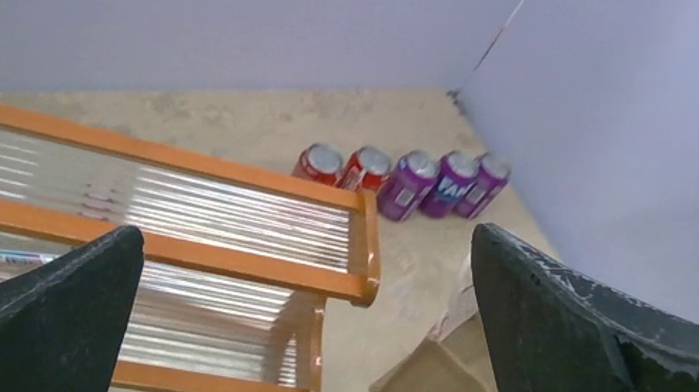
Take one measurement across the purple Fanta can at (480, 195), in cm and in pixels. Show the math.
Real span ≈ 11.6 cm
Endpoints: (470, 217), (500, 156)
Span in pixels = √((500 − 470)² + (217 − 156)²) = 68 px
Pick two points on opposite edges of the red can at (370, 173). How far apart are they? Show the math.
Real span ≈ 5.7 cm
Endpoints: (348, 162), (384, 181)
Span in pixels = √((384 − 348)² + (181 − 162)²) = 41 px
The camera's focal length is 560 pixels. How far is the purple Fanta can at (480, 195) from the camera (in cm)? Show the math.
Distance from the camera = focal length × real span ÷ span in pixels = 560 × 11.6 ÷ 68 = 95.5 cm
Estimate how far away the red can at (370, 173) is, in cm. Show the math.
Distance from the camera = focal length × real span ÷ span in pixels = 560 × 5.7 ÷ 41 = 77.9 cm
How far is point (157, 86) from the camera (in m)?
0.894
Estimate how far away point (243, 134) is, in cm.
90.2
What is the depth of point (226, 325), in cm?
50.7
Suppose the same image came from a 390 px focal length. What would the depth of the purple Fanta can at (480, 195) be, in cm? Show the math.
Distance from the camera = focal length × real span ÷ span in pixels = 390 × 11.6 ÷ 68 = 66.5 cm
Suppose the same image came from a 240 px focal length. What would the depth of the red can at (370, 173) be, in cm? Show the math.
Distance from the camera = focal length × real span ÷ span in pixels = 240 × 5.7 ÷ 41 = 33.4 cm
